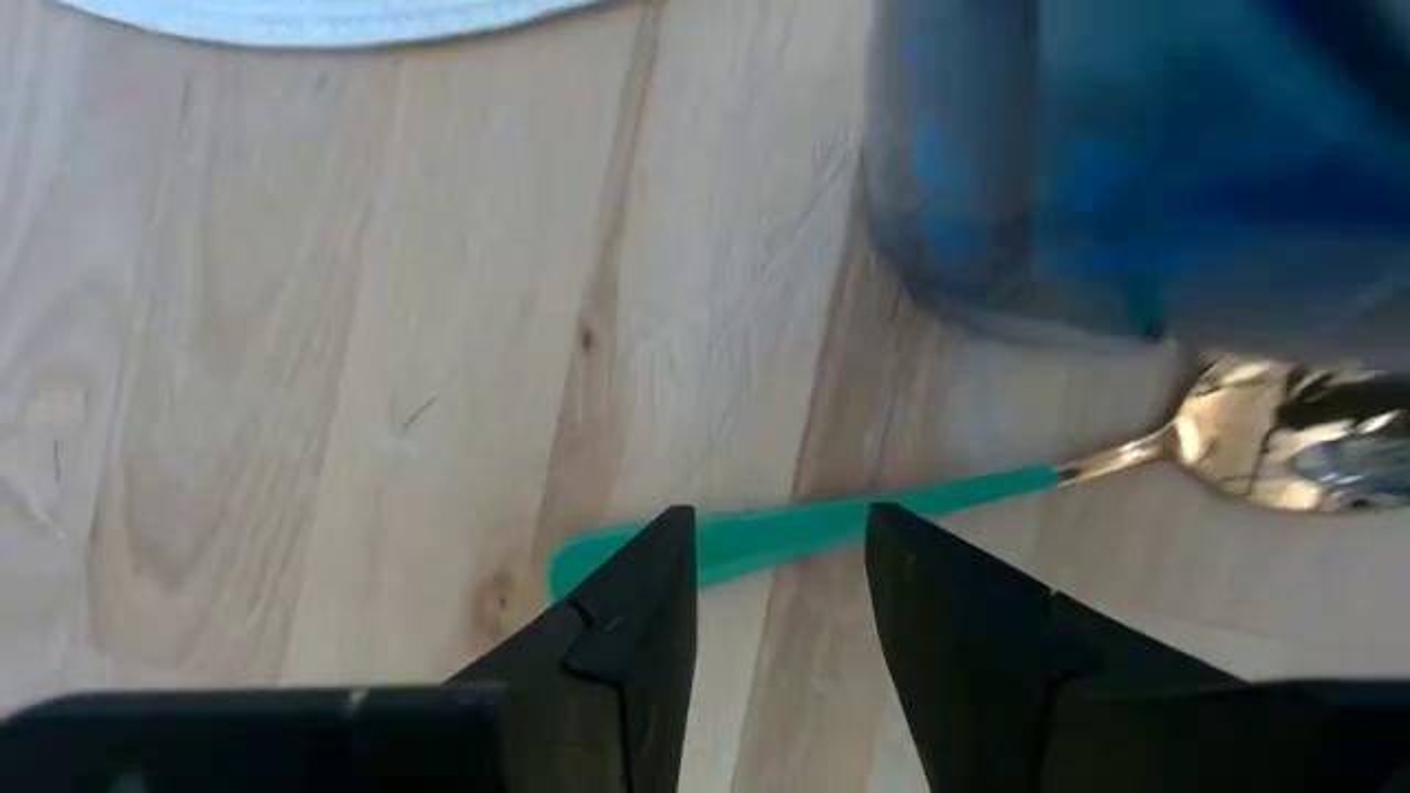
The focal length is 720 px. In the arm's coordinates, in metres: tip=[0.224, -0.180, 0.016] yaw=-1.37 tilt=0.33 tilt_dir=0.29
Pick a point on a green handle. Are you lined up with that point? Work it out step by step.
Green handle: pixel (752, 540)
Going straight down, the gripper lands at: (769, 503)
Gap right in the picture ~ -0.003 m
Gap up in the picture ~ -0.006 m
Picture right, in the arm's axes = (cos(yaw), sin(yaw)) = (cos(-1.37), sin(-1.37)) = (0.199, -0.980)
Picture up, in the arm's axes = (-sin(yaw), cos(yaw)) = (0.980, 0.199)
Move = gap right * picture right + gap up * picture up = -0.003 * (0.199, -0.980) + (-0.006) * (0.980, 0.199) = (-0.006, 0.002) m
Goal = tip + move = (0.224, -0.180) + (-0.006, 0.002) = (0.218, -0.178) m
Length of the move = sqrt((-0.006)**2 + 0.002**2) = 0.006 m
Lined up (within 0.02 m)? 0.006 < 0.02, so yes
